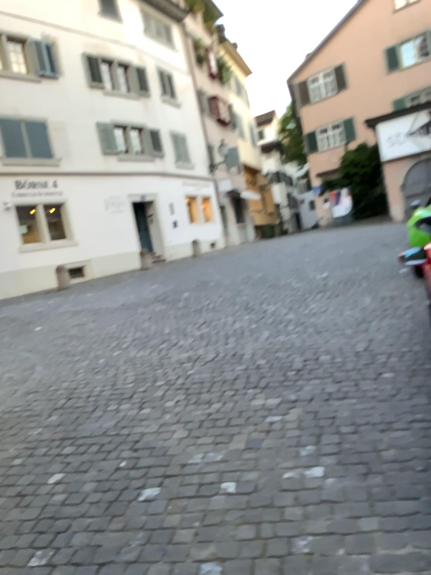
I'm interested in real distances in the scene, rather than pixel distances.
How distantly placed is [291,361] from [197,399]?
3.07 ft

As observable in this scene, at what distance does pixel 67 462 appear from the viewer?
300 cm

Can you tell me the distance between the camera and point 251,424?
3.03 metres

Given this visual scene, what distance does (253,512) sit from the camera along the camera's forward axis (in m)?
2.14

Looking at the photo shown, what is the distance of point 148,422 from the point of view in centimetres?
340

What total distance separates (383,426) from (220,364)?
2.00 m

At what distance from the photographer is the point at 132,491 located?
2518mm

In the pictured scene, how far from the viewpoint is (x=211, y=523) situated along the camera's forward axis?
2129mm

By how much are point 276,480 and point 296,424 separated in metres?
0.60

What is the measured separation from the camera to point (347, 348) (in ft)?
13.5

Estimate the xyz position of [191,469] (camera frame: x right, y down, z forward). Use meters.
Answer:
(-0.13, 1.05, 2.62)

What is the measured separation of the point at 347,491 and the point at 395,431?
0.61m

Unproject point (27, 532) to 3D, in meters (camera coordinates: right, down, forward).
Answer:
(-0.93, 1.24, 2.33)

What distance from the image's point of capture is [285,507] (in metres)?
2.12

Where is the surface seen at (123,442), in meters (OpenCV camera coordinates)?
(-0.61, 1.07, 3.14)

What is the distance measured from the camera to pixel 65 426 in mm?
3613
